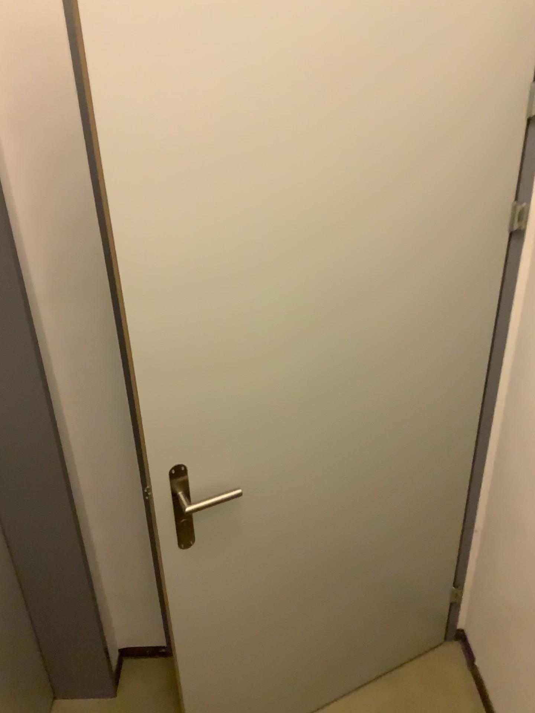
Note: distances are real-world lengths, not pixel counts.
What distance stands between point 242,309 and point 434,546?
1.09 metres

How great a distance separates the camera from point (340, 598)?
167 cm

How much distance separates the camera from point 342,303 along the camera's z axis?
125 centimetres

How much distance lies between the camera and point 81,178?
132 cm

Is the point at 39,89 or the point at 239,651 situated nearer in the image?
the point at 39,89

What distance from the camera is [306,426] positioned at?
1.35 meters

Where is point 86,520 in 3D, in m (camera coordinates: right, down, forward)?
(-0.52, 0.50, 1.70)

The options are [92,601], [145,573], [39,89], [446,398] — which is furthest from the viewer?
[145,573]

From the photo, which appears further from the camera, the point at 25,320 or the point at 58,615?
the point at 58,615

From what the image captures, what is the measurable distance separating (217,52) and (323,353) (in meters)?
0.63

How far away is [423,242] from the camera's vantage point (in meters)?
1.29

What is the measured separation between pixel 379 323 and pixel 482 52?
58 cm

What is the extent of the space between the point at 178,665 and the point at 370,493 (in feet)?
2.13

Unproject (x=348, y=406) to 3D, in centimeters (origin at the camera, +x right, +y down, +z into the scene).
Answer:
(19, 14, 138)

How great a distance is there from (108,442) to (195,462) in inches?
18.8

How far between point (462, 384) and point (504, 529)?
452mm

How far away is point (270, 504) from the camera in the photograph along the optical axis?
140 centimetres

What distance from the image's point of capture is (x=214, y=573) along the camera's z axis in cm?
141

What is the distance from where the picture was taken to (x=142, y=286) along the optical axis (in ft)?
3.39

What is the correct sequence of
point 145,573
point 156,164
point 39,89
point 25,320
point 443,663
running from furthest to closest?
point 443,663, point 145,573, point 25,320, point 39,89, point 156,164

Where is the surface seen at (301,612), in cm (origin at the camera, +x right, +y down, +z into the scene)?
(10, 73, 162)

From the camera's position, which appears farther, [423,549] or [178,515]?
[423,549]

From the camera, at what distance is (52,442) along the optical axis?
146 centimetres
